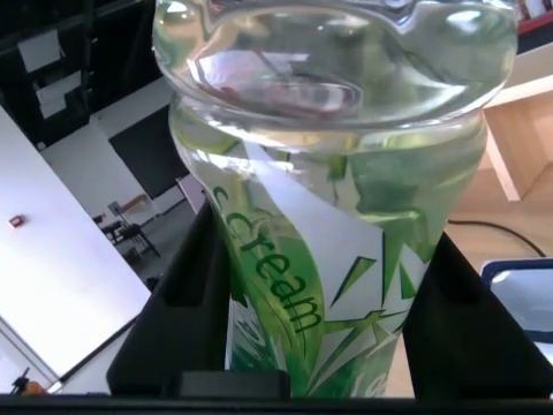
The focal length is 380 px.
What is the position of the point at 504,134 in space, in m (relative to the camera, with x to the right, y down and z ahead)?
(0.334, -0.107, 0.549)

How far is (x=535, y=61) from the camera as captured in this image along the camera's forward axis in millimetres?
512

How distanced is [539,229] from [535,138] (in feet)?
0.587

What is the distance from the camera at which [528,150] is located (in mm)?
581

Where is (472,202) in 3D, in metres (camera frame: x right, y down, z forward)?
(0.335, -0.008, 0.640)

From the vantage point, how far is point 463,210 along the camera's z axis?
633 mm

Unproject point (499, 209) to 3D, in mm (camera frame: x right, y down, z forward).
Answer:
(348, 3, 585)

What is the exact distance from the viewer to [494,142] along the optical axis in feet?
1.767

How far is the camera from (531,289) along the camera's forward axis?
0.342 meters

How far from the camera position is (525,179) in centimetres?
57.5

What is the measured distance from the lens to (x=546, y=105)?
0.562 m

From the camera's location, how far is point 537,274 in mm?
349

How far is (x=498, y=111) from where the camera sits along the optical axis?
540 mm
